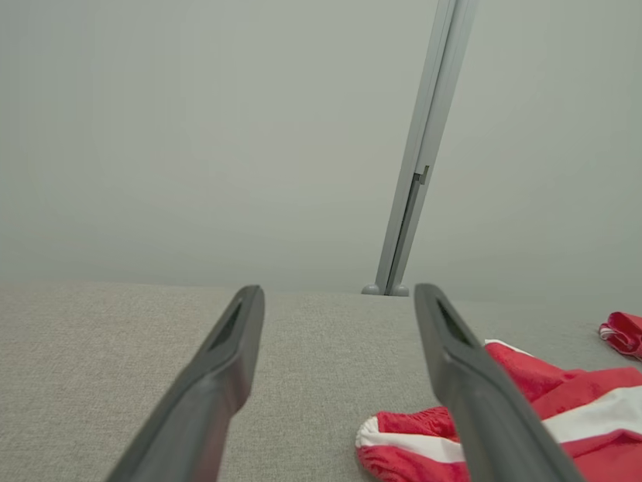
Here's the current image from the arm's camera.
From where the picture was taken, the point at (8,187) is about 61.5 centimetres away.
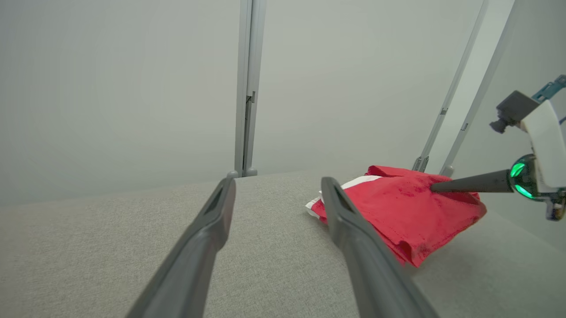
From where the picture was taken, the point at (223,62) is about 57.3 centimetres away.
